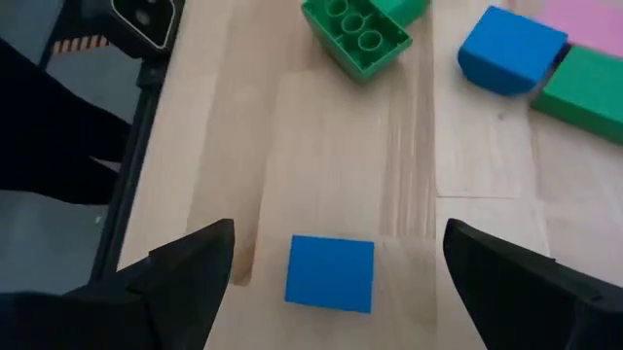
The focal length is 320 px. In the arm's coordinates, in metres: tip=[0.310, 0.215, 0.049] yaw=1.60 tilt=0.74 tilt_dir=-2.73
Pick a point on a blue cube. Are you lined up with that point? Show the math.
Blue cube: pixel (331, 275)
Going straight down, the gripper lands at: (360, 241)
Gap right in the image ≈ -0.013 m
Gap up in the image ≈ -0.015 m
Image right, in the arm's axes = (cos(yaw), sin(yaw)) = (cos(1.60), sin(1.60)) = (-0.029, 1.000)
Image up, in the arm's axes = (-sin(yaw), cos(yaw)) = (-1.000, -0.029)
Move = gap right × image right + gap up × image up = -0.013 × (-0.029, 1.000) + (-0.015) × (-1.000, -0.029) = (0.015, -0.013) m
Goal = tip + move = (0.310, 0.215) + (0.015, -0.013) = (0.325, 0.202) m
Length of the move = √(0.015² + (-0.013)²) = 0.01985 m
Lined up (within 0.02 m)? 0.01985 < 0.02, so yes
